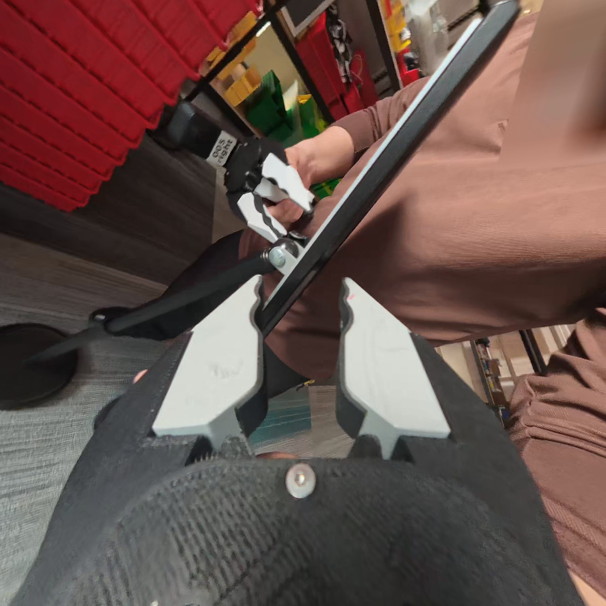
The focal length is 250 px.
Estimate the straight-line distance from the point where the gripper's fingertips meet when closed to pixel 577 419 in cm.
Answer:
21.7

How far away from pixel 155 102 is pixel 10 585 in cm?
125.5

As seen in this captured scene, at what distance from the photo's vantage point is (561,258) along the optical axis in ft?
0.732

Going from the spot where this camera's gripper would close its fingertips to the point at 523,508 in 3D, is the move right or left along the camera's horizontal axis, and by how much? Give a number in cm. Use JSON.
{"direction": "right", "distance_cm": 4.3}

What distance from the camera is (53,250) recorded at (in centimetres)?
87.8

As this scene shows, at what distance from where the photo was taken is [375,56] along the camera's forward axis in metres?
1.977

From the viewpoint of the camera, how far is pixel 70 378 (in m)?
0.819

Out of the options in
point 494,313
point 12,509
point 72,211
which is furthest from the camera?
point 72,211

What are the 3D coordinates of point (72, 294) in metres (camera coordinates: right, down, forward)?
(-0.807, -0.029, 0.890)

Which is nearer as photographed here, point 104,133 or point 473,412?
point 473,412

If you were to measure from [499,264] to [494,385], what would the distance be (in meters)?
4.262

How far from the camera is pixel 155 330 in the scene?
957mm

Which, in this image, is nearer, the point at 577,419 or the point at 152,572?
the point at 152,572

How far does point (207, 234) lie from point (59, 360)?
0.919m

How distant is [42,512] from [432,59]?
3131 mm

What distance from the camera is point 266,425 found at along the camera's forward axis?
1484mm

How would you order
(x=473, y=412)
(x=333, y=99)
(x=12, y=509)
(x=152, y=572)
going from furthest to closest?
(x=333, y=99) → (x=12, y=509) → (x=473, y=412) → (x=152, y=572)

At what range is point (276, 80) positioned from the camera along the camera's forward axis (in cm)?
193.8

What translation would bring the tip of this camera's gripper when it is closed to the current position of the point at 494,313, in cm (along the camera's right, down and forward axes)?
(21.8, 2.7, 13.8)

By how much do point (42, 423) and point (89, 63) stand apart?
3.122 feet

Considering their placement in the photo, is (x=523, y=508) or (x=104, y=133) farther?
(x=104, y=133)

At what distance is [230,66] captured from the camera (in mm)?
1719

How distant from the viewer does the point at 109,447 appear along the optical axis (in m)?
0.059

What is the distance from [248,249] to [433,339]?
0.385m

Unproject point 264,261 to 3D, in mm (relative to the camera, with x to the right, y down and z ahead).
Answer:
(-39, -41, 253)

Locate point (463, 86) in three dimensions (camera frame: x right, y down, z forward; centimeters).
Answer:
(6.0, -8.1, 9.5)

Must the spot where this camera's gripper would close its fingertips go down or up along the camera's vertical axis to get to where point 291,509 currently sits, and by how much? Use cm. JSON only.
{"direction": "down", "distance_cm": 5.2}
